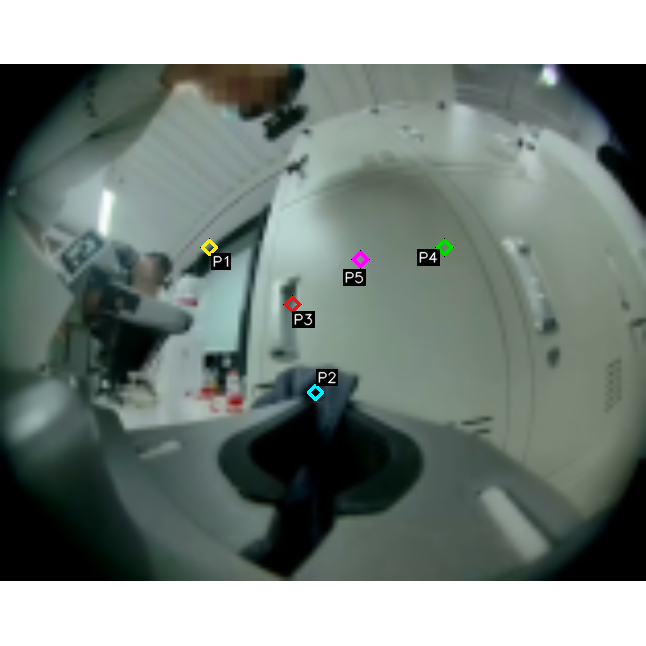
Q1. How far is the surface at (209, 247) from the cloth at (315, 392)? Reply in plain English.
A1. Around 3.313 meters, point to point.

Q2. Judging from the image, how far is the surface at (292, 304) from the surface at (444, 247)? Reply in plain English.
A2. Looks like 0.187 meters.

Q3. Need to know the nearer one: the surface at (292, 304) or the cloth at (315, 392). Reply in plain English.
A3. Going with the cloth at (315, 392).

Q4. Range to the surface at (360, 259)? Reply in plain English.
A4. Somewhere near 0.164 meters.

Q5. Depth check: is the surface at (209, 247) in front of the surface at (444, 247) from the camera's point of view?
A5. No

